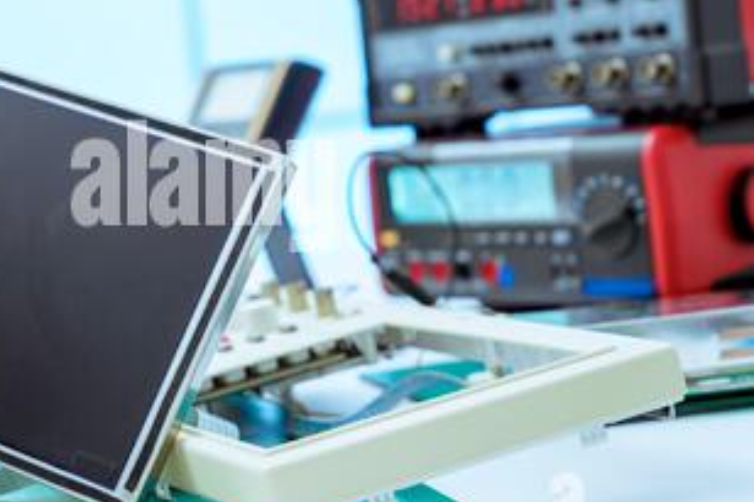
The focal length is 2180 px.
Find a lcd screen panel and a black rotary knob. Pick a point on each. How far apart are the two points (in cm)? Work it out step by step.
Lcd screen panel: pixel (18, 270), depth ≈ 93.4 cm
Black rotary knob: pixel (610, 221), depth ≈ 130.7 cm
Difference across the image ≈ 32.5 cm
Depth difference = 130.7 - 93.4 = 37.3 cm
Straight-line distance = √(difference across the image² + depth difference²) = √(32.5² + 37.3²) = 49.5 cm
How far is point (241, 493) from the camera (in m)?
0.852
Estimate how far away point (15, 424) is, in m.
0.912
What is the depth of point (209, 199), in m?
0.906
